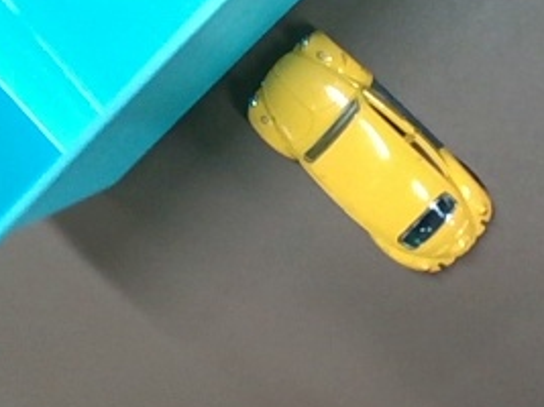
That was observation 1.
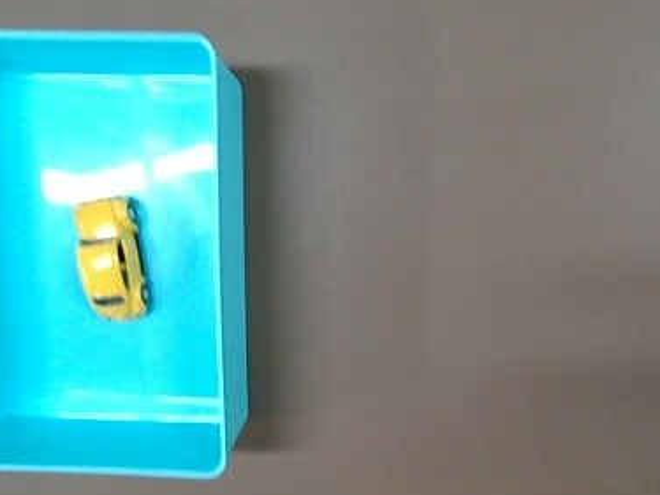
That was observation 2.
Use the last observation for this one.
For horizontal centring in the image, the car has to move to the right.
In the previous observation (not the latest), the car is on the right.
